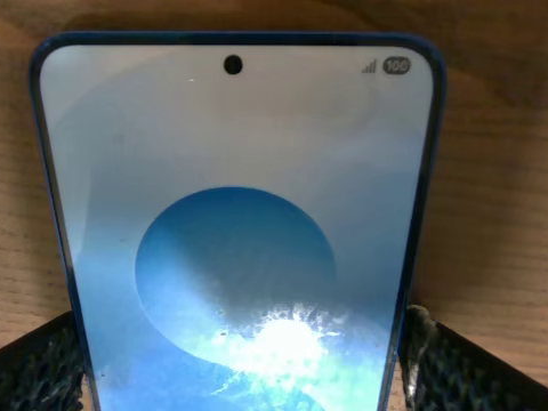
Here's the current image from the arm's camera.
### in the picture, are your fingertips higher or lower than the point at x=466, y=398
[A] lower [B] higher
B

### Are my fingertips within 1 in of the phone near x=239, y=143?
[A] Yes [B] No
B

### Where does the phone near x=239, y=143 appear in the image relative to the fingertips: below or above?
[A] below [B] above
B

